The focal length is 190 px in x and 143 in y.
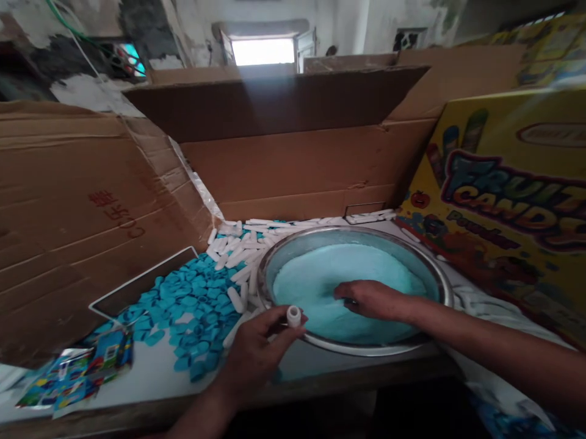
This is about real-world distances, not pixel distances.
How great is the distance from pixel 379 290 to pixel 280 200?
459mm

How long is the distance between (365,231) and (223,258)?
1.334ft

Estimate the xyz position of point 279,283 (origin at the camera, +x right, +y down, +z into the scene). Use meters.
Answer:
(-0.032, 0.198, 0.442)

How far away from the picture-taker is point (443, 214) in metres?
0.504

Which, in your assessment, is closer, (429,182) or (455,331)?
(455,331)

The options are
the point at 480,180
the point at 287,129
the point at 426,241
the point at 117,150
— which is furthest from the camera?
the point at 287,129

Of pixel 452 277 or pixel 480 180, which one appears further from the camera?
pixel 452 277

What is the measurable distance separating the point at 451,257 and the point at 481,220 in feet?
0.551

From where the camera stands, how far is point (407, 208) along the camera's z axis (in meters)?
0.636

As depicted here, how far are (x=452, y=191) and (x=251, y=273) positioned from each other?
56.0cm

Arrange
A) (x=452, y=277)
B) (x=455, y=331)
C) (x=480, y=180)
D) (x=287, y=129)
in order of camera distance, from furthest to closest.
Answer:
(x=287, y=129)
(x=452, y=277)
(x=480, y=180)
(x=455, y=331)

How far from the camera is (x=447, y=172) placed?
0.475m

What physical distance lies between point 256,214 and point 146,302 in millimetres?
425

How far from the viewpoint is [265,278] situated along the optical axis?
40.7 centimetres

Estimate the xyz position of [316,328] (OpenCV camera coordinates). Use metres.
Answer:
(0.042, 0.260, 0.345)

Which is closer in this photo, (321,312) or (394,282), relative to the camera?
(321,312)

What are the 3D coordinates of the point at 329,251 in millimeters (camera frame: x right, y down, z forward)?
(102, 120, 536)

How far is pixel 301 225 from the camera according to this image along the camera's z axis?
27.31 inches

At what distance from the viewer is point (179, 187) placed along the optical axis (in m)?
0.525

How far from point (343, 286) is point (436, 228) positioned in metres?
0.392

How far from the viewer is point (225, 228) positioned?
2.111 feet

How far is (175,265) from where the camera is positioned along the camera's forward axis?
512 mm

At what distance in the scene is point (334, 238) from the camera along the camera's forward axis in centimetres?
57.7
